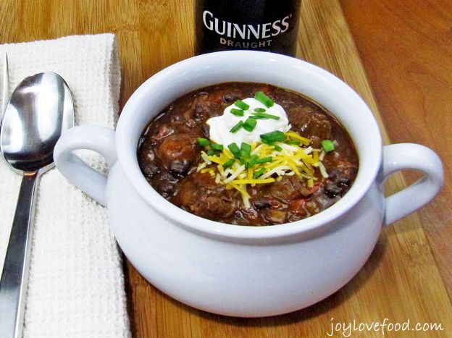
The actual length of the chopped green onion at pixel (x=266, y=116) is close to 15 millimetres.
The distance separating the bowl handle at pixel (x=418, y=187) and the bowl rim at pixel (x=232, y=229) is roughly 116 millimetres.
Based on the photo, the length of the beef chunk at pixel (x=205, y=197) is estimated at 30 millimetres.
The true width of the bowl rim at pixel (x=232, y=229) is 125 millimetres.
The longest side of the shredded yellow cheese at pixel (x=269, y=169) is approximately 66 millimetres.
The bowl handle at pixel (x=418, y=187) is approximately 31 millimetres in width.
